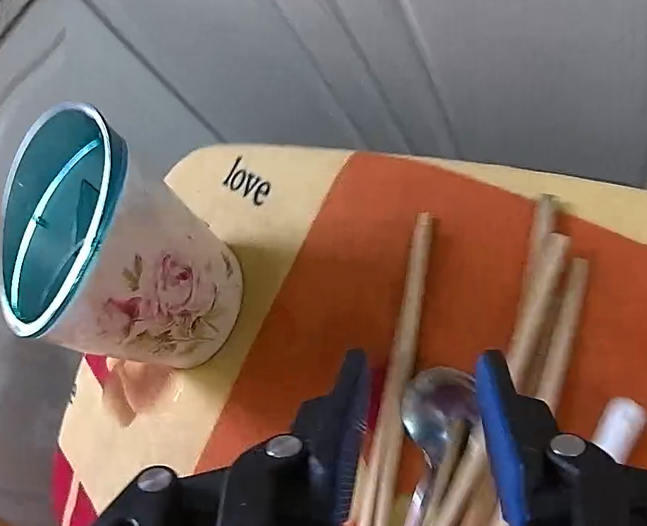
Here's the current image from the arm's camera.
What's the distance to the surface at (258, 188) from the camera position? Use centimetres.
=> 30.9 centimeters.
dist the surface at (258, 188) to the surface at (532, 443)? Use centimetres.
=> 26.6 centimeters.
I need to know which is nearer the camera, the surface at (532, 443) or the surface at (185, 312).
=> The surface at (532, 443).
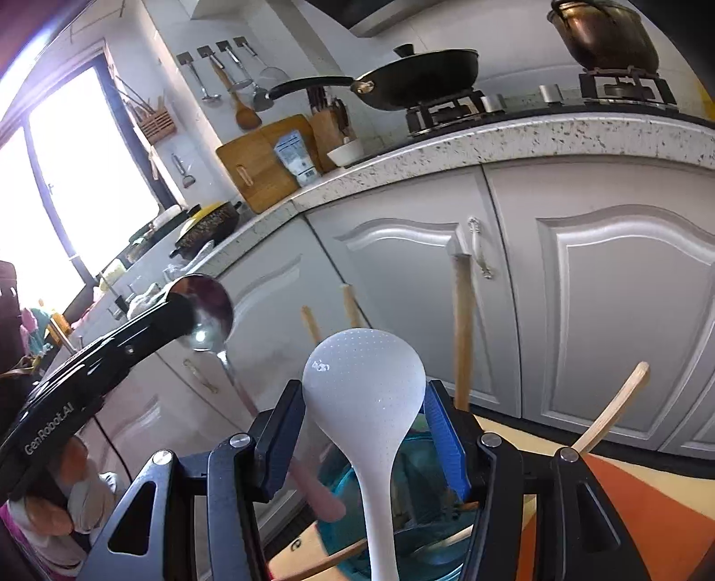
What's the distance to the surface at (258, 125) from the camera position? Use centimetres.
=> 74.8 centimeters.
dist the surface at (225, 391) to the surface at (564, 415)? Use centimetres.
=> 81.1 centimeters.
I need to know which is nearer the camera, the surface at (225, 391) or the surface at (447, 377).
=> The surface at (225, 391).
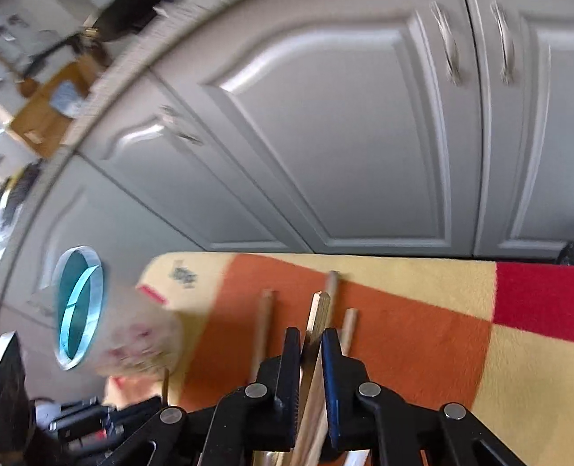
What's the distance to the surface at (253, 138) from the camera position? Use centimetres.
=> 46.7 centimeters.
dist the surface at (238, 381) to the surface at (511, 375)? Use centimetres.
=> 22.5 centimeters.
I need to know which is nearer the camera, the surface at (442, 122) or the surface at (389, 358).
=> The surface at (389, 358).
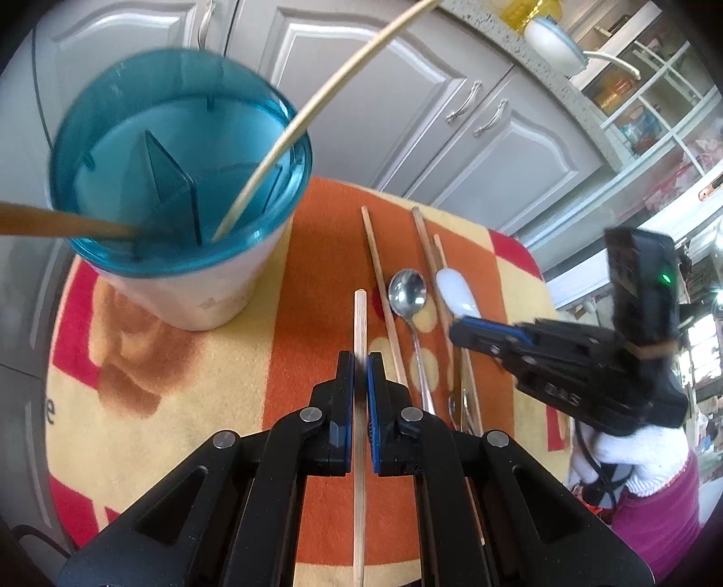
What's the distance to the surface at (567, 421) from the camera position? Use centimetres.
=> 29.3 centimeters.
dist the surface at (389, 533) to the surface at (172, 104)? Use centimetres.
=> 32.2 centimeters.
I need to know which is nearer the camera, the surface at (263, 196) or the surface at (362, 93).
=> The surface at (263, 196).
